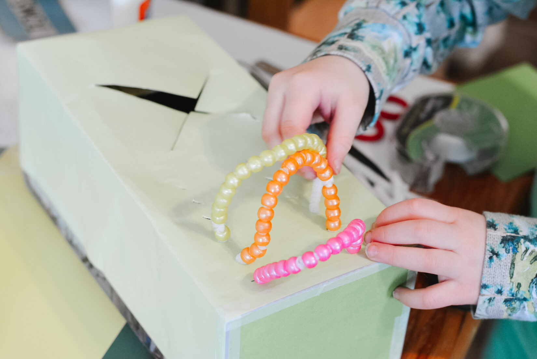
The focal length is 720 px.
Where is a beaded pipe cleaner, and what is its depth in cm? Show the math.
Pixel: (277, 188)
Edges: (215, 236), (325, 154)
Size in the image = √((325 - 215)² + (236 - 154)²) = 137 px
True size ≈ 7.4 cm
Distance from the camera = focal length · true size / size in the image = 720 · 7.4 / 137 = 38.9 cm
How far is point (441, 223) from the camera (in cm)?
41.8
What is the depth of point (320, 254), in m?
0.376
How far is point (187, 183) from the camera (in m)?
0.437
